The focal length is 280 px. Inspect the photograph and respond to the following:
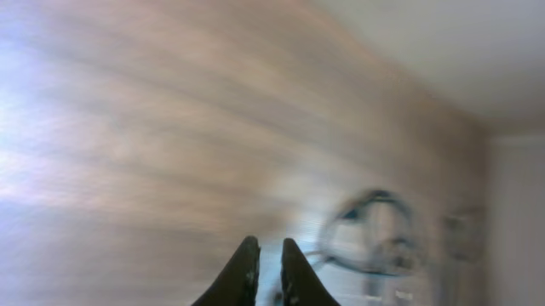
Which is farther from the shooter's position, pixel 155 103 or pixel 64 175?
pixel 155 103

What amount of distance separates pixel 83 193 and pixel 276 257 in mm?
248

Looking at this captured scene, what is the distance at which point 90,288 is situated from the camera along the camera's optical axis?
270mm

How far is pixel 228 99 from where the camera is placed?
0.366 meters

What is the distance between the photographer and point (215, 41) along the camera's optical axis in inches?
14.26

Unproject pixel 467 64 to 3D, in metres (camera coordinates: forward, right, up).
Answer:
(0.537, 0.383, 0.176)

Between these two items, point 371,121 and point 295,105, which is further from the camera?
point 371,121

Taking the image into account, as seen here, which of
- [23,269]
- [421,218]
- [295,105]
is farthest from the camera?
[421,218]

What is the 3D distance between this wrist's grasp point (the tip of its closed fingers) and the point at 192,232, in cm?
25.7

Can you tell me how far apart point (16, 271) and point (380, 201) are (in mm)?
506

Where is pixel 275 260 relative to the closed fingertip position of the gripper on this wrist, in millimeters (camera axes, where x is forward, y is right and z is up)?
(289, 4, -116)

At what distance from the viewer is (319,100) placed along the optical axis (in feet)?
1.485

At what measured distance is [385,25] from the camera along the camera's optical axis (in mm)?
482

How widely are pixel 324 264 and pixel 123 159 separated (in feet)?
1.062

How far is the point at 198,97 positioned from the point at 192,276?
21.7 centimetres

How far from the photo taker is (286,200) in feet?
1.318

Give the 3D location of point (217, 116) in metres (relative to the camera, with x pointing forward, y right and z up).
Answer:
(0.356, -0.071, 0.047)

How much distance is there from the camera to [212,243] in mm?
339

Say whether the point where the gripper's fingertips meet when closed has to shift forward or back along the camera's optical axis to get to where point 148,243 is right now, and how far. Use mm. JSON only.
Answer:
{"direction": "forward", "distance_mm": 205}

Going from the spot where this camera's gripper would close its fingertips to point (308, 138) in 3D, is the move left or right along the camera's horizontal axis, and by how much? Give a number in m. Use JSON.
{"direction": "right", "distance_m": 0.057}

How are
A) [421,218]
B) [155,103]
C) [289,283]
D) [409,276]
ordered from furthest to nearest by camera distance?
[421,218], [409,276], [155,103], [289,283]

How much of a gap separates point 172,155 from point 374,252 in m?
0.387

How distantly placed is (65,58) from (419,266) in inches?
26.40

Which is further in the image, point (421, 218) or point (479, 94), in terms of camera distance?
point (479, 94)

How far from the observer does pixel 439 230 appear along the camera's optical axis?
613 mm

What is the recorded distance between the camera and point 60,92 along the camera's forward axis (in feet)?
0.887

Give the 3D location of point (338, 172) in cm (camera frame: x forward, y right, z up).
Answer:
(46.2, 10.9, -3.1)
